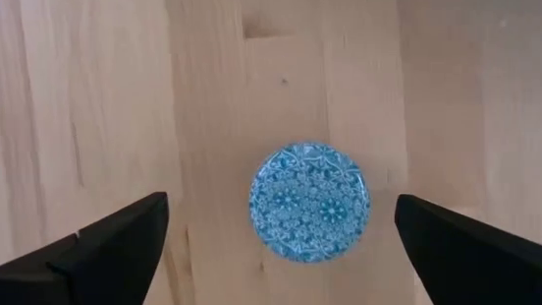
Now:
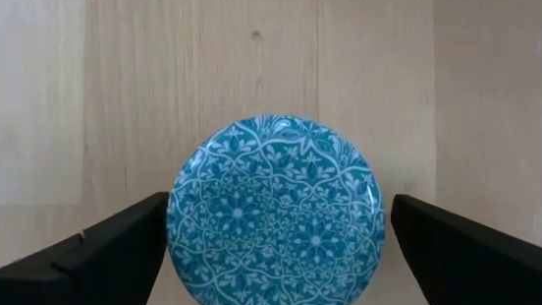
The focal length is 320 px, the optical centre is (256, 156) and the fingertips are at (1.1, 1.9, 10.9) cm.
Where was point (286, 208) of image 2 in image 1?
[314, 195]
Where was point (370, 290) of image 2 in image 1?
[363, 235]
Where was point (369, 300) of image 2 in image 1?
[364, 240]
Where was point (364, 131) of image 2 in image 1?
[359, 136]
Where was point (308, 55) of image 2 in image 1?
[319, 92]
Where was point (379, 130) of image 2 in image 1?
[368, 137]
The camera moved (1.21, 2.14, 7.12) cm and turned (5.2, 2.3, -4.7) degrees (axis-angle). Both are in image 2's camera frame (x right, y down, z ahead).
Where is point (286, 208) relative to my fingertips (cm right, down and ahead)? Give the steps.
In image 1: (314, 195)
Lens distortion: small, but the shift is too small to rely on once the turn is undone
Depth ≈ 8.7 cm
Right of the camera = (x - centre x) × depth / focal length = (286 - 256) × 8.7 / 320 = 0.8 cm
Down from the camera = (y - centre y) × depth / focal length = (208 - 156) × 8.7 / 320 = 1.4 cm
Offset = (right, down, depth) - fingertips = (0.8, 1.4, 8.7) - (1.1, 1.9, 10.9) = (-0.3, -0.5, -2.2) cm
Between the fingers? maybe
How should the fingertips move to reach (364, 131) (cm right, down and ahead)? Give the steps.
In image 1: (359, 136)
Lens distortion: small
With the camera's turn undone = (359, 136) rotated by (-5.2, -2.3, 4.7) degrees = (345, 173)
Parallax in y = 173 - 131 = 42 px
Pixels from centre = 173 - 156 = 17 px
Depth = (focal length × move down - pixels from centre × move ahead) / parallax = (320 × 2.14 - 17 × 7.12) / 42 = (684.8 - 121.04) / 42 = 563.76 / 42 = 13.4 cm
Right of the camera = (x - centre x) × depth / focal length = (364 - 256) × 13.4 / 320 = 4.5 cm
Down from the camera = (y - centre y) × depth / focal length = (131 - 156) × 13.4 / 320 = -1.0 cm
Offset = (right, down, depth) - fingertips = (4.5, -1.0, 13.4) - (1.1, 1.9, 10.9) = (3.4, -2.9, 2.5) cm
Between the fingers? no
